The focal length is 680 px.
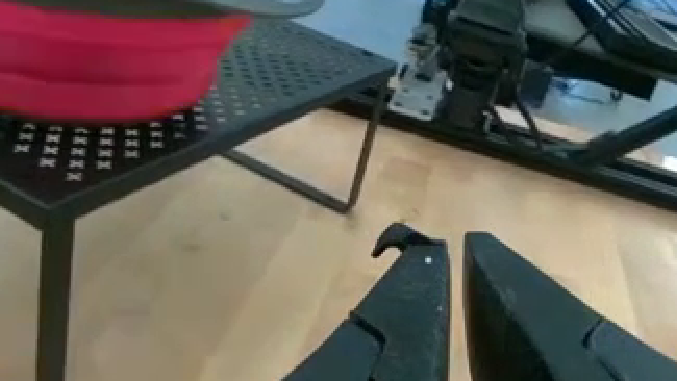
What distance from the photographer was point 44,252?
27.7 cm

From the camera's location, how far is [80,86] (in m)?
0.294

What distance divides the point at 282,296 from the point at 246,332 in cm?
4.4

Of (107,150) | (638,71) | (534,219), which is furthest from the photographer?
(638,71)

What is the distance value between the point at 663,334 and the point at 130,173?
41.9cm

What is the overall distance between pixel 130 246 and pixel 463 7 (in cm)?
43.6

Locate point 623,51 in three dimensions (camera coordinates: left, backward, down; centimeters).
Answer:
(-44.3, -100.2, -21.6)

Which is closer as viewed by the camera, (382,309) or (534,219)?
(382,309)

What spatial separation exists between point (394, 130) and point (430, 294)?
0.671 m

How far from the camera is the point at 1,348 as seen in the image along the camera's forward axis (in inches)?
14.94

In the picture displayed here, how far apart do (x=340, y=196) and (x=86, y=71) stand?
0.330 meters

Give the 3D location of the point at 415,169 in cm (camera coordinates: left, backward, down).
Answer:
(-7.8, -67.5, -2.2)

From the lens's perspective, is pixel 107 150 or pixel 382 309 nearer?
pixel 382 309

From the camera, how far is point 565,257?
1.912ft

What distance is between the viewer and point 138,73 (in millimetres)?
297

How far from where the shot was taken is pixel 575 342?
0.069 m

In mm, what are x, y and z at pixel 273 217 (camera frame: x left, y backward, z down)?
(50, -546, 21)

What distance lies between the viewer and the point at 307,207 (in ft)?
1.867

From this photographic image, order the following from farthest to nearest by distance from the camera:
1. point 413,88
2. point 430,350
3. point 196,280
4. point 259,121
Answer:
point 413,88, point 196,280, point 259,121, point 430,350

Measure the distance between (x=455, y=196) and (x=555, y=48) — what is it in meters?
0.521

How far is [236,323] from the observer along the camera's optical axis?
0.433 m

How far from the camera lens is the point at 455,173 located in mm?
683

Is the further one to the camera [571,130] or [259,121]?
[571,130]
